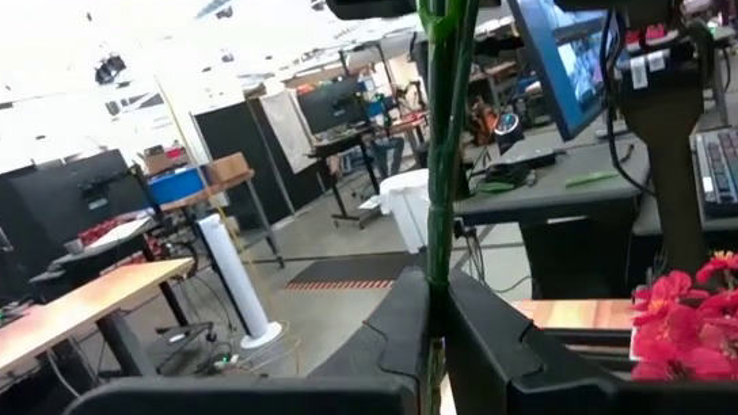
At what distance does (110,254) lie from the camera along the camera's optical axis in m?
2.77

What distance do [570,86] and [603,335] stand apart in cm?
52.5

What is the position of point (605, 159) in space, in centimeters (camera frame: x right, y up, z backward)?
(55.2, 11.2, -98.9)

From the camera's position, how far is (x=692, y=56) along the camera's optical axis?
1.275ft

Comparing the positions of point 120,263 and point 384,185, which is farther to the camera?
point 384,185

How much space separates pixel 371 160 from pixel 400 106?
0.67 meters

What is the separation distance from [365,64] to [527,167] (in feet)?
13.88

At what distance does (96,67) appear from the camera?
13.641 ft

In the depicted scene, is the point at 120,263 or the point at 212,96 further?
the point at 212,96

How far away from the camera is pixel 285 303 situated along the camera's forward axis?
3499 millimetres

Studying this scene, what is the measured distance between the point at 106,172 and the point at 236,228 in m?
1.64

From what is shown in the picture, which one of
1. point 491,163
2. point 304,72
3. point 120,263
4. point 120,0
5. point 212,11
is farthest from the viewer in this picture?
point 304,72

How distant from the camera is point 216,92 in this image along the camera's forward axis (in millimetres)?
4859

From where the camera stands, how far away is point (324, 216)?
5.45 m

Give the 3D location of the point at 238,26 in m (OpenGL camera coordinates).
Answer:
(-1.436, 1.995, -4.928)

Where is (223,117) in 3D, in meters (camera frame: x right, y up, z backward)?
(-1.576, 0.978, -4.872)

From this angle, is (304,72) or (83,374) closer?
(83,374)

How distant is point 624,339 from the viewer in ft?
2.03

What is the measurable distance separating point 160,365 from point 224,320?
1.822 feet

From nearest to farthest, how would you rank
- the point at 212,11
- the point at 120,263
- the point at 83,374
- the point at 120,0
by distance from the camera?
the point at 83,374
the point at 120,263
the point at 120,0
the point at 212,11

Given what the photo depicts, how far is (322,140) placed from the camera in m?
4.53

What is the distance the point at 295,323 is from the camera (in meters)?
3.11

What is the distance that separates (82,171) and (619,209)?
317.6 centimetres
